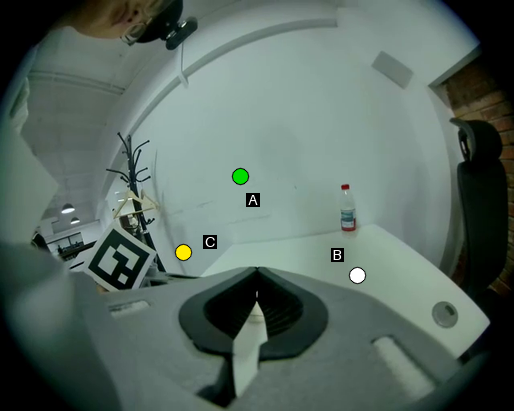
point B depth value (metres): 0.261
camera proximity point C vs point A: point A
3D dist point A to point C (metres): 0.860
